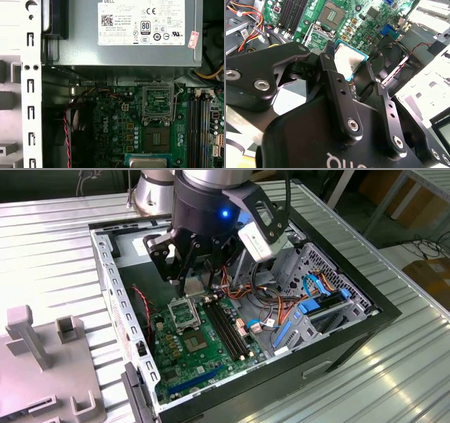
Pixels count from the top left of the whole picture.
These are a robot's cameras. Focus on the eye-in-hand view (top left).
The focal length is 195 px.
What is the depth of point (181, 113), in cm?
32.0
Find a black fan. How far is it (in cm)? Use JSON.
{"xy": [75, 141], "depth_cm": 20.7}
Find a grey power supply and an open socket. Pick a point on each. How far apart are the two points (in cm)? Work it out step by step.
Grey power supply: at (131, 28), depth ≈ 17.3 cm
Open socket: at (157, 138), depth ≈ 32.0 cm
Difference across the image ≈ 12.5 cm
Depth difference = 32.0 - 17.3 = 14.7 cm
Distance = sqrt(difference across the image^2 + depth difference^2) = sqrt(12.5^2 + 14.7^2) = 19.3 cm
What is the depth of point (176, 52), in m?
0.175
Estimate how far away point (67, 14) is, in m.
0.170
